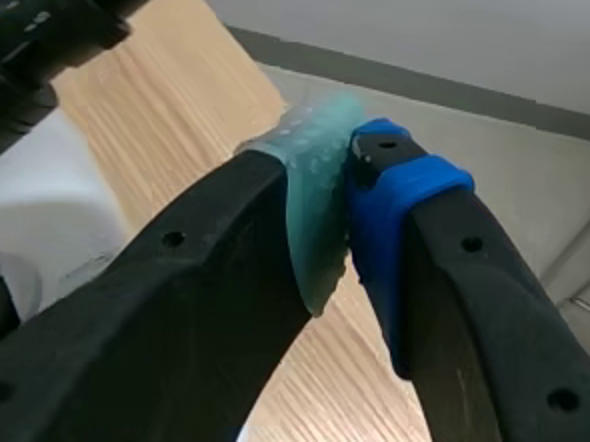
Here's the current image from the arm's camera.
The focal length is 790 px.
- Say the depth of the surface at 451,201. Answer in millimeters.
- 100 mm
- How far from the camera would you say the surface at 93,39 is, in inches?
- 8.7 in
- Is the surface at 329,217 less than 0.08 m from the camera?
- no
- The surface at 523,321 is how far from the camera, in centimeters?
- 7.5 cm
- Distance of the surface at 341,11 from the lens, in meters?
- 1.312 m
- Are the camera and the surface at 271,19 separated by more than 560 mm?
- yes
